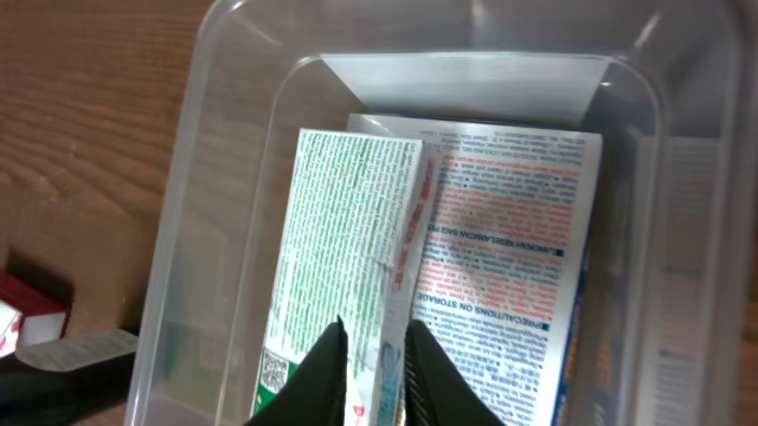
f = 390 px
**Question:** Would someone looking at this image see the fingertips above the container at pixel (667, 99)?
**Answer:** No.

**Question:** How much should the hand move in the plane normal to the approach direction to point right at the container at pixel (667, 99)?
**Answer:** It's 115 millimeters to the right and 49 millimeters up in the gripper's frame.

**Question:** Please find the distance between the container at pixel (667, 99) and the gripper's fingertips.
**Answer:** 151 millimeters in a straight line.

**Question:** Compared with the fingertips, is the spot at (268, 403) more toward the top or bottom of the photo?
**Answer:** The spot at (268, 403) is closer to the bottom edge than the fingertips.

